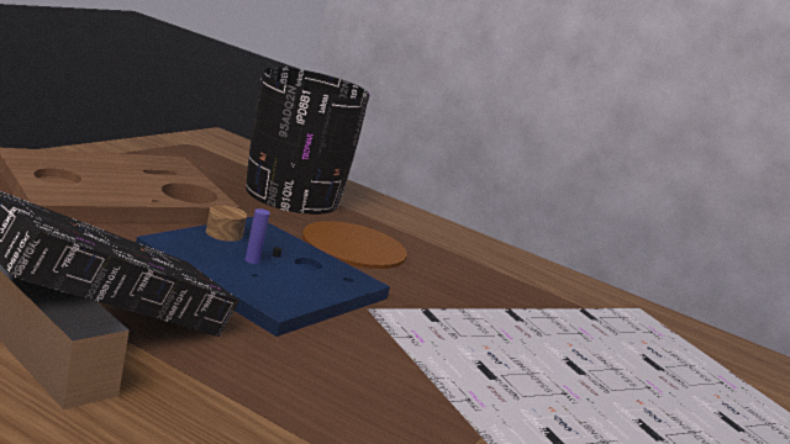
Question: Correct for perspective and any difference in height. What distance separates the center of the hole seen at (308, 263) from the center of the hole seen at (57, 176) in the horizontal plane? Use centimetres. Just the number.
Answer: 23.3

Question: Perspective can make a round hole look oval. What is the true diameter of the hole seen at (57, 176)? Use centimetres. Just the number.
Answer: 3.9

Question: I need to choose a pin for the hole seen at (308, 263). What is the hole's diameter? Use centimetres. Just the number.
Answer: 2.3

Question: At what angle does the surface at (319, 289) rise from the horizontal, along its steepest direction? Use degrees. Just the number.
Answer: 0

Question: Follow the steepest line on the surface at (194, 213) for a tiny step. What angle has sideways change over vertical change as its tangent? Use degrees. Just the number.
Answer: 1

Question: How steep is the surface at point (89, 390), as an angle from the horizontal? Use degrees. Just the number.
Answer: 90

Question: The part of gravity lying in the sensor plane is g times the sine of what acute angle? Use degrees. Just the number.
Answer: 72

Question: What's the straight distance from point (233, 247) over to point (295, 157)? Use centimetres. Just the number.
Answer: 15.3

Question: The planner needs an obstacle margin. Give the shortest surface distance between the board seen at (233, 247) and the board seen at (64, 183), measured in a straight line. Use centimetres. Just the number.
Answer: 1.2

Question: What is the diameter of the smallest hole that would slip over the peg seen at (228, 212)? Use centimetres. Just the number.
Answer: 3.1

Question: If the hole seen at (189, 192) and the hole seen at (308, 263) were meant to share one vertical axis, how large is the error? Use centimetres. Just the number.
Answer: 15.1

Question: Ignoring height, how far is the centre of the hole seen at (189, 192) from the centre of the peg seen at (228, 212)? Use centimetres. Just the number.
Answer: 8.2

